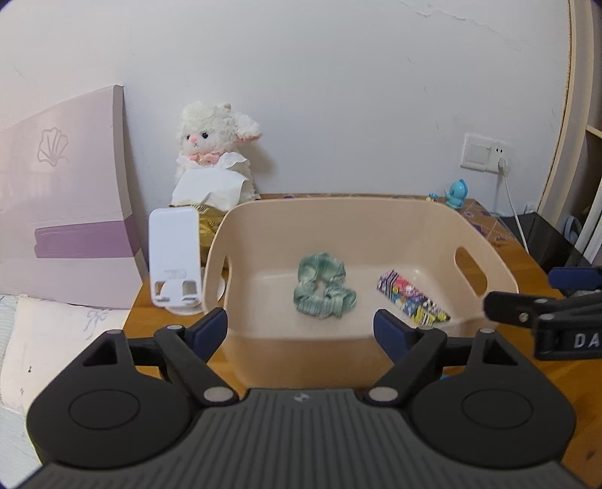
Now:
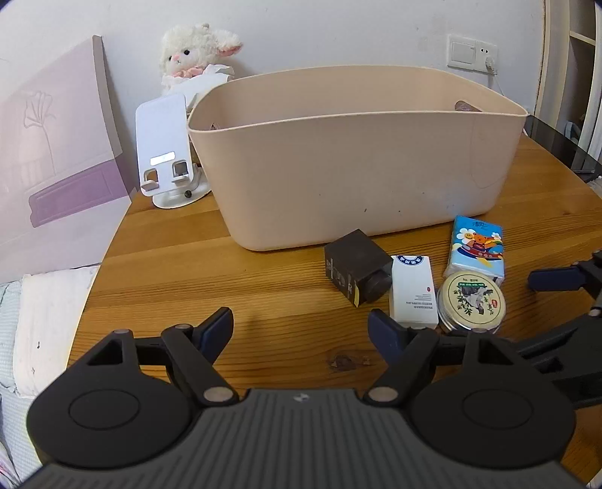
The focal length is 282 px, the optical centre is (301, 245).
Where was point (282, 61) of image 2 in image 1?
[299, 151]
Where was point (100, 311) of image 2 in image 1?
hidden
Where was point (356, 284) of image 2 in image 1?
hidden
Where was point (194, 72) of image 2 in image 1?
[210, 159]
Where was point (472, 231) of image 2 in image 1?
hidden
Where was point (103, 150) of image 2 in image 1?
[113, 210]
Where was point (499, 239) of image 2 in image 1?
hidden
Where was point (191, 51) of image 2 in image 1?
[209, 135]
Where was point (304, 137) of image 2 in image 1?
[306, 348]
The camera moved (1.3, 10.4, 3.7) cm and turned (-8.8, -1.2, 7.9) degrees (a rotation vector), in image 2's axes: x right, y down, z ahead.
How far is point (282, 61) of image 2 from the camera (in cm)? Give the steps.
Same point in image 1: (299, 151)
Lens distortion: too large to triangulate
Depth by eye ≈ 50.2 cm
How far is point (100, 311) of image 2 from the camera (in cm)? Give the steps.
Same point in image 1: hidden, so can't triangulate
Depth by eye ≈ 21.2 cm
